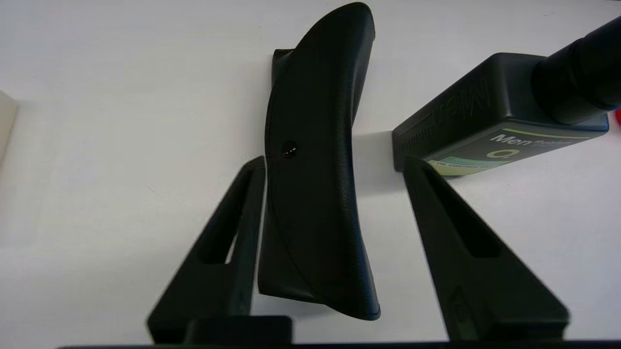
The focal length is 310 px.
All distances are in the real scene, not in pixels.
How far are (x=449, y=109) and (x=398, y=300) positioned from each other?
128mm

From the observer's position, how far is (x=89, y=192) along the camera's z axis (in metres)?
0.183

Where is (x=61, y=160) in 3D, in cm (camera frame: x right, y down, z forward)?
(-15.0, -1.1, 18.3)

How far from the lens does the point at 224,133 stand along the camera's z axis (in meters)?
0.209

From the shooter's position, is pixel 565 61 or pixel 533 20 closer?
pixel 565 61

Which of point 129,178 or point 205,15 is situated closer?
point 129,178

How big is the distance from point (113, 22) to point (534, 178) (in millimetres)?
338

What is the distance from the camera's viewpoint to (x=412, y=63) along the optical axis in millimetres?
257

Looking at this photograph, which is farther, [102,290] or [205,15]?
[205,15]

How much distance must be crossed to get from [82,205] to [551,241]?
332mm

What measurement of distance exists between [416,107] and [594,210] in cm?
17.8

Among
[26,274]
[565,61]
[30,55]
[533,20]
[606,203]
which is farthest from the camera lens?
[533,20]

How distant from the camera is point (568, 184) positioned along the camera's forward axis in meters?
0.263

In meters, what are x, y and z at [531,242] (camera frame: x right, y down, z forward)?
(0.169, 0.050, 0.242)

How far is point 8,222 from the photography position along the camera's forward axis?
171 millimetres

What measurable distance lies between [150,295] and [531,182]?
0.950 ft

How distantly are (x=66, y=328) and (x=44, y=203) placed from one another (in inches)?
2.75

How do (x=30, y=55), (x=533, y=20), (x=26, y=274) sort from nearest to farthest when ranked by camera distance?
(x=26, y=274) → (x=30, y=55) → (x=533, y=20)

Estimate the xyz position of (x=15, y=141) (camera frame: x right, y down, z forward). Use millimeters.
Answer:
(-174, -21, 180)

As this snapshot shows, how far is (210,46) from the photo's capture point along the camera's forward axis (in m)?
0.220

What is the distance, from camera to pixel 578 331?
234mm

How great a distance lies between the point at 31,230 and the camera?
172 mm

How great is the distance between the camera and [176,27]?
0.218 m
